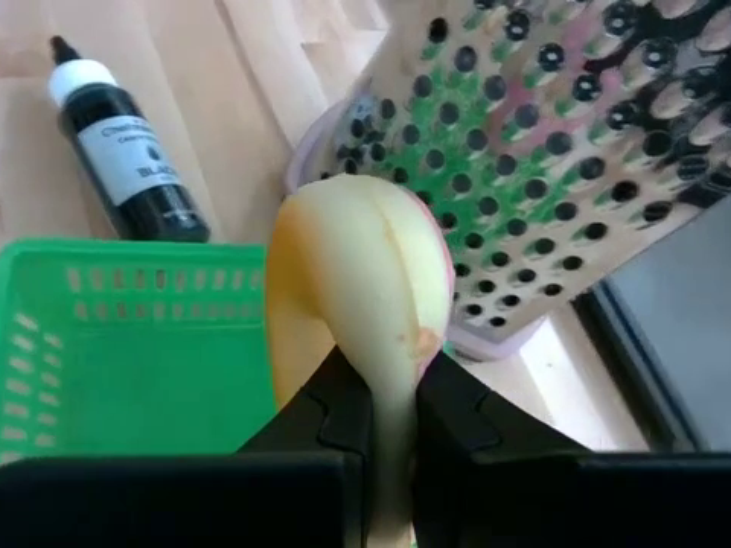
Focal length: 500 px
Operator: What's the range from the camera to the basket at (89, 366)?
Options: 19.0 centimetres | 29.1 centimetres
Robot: 19.0 centimetres
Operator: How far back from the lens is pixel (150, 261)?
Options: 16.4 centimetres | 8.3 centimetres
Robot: 16.4 centimetres
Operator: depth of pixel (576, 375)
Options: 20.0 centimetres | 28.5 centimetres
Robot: 28.5 centimetres
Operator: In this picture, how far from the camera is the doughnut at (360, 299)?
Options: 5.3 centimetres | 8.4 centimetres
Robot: 8.4 centimetres
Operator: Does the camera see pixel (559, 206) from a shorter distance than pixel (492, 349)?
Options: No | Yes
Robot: Yes
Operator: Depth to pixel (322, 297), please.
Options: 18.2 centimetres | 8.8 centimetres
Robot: 8.8 centimetres
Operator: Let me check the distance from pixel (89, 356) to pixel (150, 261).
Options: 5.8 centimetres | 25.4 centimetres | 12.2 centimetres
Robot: 5.8 centimetres
